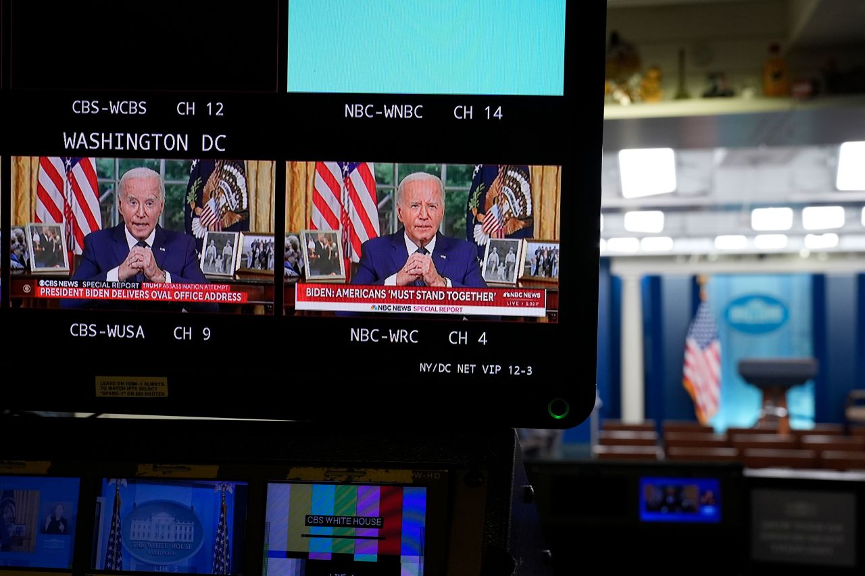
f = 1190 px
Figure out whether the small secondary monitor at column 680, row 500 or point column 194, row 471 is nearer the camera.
point column 194, row 471

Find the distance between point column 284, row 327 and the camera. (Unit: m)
1.055

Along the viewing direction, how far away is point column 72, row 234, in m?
1.057

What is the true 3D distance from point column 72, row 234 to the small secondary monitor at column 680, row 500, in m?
1.347

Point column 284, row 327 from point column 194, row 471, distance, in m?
0.147

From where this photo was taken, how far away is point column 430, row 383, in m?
1.044

